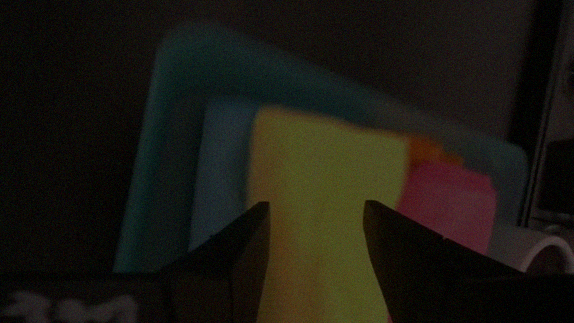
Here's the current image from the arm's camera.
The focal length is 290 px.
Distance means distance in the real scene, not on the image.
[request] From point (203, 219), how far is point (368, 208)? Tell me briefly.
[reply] About 8.1 cm apart.
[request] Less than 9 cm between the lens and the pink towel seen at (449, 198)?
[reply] Nope
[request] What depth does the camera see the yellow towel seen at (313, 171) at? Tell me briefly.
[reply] Maybe 13.5 cm.
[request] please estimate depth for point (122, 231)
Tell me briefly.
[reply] Roughly 16.2 cm.
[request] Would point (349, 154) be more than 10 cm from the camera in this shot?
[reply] Yep
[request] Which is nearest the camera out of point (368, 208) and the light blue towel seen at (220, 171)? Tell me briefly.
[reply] Going with point (368, 208).
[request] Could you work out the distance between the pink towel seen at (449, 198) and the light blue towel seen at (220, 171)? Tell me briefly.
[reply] About 13.6 cm, straight-line.
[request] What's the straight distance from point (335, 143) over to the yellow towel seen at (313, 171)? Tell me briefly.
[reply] approx 1.8 cm
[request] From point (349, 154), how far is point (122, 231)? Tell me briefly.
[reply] Close to 13.1 cm.
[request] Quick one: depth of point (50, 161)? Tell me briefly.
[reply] Estimated at 14.6 cm.
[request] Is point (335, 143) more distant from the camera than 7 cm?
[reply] Yep
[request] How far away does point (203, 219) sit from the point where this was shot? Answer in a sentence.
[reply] The depth is 14.2 cm.
